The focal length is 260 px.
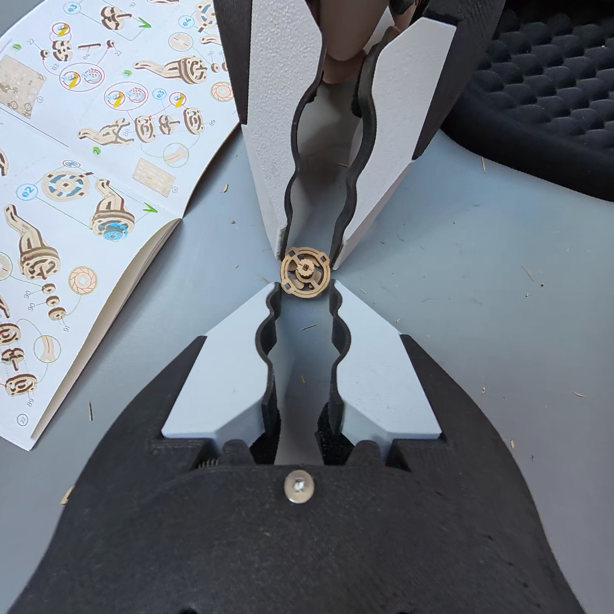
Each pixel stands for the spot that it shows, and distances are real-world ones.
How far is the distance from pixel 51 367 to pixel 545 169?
12.40 inches

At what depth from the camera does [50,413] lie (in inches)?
5.57

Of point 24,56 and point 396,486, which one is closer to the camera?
point 396,486

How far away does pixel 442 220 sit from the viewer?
166mm

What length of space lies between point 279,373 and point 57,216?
147 mm

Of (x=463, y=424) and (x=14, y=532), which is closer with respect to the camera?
(x=463, y=424)

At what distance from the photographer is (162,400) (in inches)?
2.81

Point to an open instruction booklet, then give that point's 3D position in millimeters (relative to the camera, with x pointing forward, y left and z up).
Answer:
(83, 199), at (141, 122, 59)

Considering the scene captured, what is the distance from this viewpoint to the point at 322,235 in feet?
0.528

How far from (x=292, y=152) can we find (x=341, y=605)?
130 mm

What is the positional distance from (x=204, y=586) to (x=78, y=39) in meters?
0.267

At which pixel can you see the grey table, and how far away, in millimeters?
(465,299), 162 millimeters

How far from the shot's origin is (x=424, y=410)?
68 millimetres

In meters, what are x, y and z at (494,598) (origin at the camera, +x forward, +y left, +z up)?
(0.038, -0.028, -0.043)

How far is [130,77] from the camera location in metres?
0.156

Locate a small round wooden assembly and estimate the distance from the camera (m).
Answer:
(305, 272), 0.141 m

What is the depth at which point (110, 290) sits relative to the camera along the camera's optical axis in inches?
5.36

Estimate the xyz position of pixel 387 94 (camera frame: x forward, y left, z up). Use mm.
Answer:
(98, -31, 81)

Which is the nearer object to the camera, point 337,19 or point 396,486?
point 396,486

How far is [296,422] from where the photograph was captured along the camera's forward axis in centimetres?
15.0
